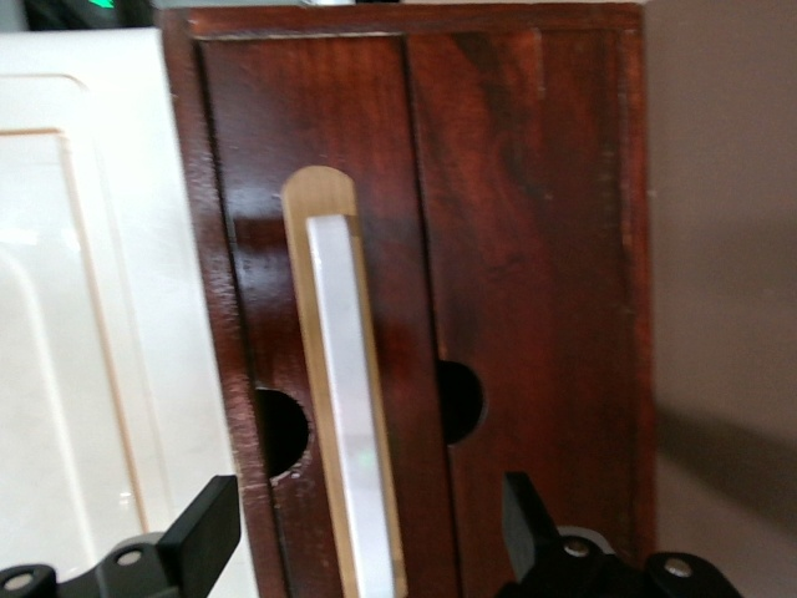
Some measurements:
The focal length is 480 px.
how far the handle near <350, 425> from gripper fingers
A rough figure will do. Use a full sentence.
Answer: Distance from the claw tips to the handle near <350, 425> is estimated at 2cm.
